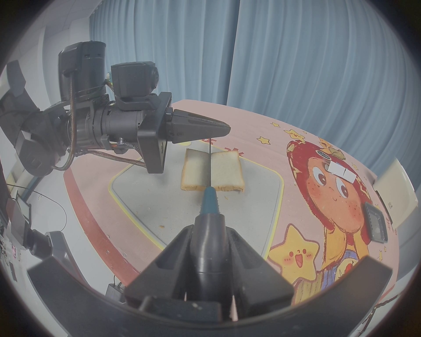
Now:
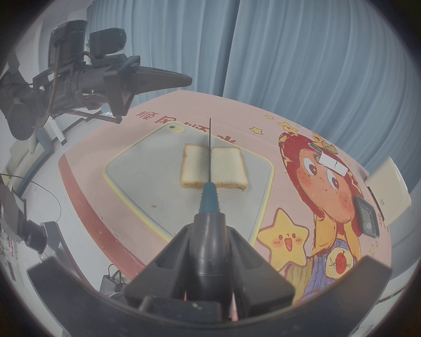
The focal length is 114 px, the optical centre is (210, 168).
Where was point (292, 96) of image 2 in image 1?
[296, 101]
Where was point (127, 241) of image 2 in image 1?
[136, 261]
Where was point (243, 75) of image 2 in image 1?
[246, 82]
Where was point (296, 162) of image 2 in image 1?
[305, 172]
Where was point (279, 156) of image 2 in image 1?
[288, 167]
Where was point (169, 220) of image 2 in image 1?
hidden
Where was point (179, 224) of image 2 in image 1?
hidden
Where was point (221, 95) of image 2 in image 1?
[225, 103]
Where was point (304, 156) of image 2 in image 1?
[312, 165]
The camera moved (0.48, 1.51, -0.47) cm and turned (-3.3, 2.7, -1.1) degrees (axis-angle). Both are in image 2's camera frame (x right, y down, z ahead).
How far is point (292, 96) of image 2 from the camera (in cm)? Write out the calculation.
Same point in image 1: (296, 101)
Lens distortion: too large to triangulate
Depth by eye ≈ 66.2 cm
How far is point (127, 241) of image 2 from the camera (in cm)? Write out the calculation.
Same point in image 1: (136, 261)
Lens distortion: too large to triangulate
Depth by eye ≈ 10.1 cm
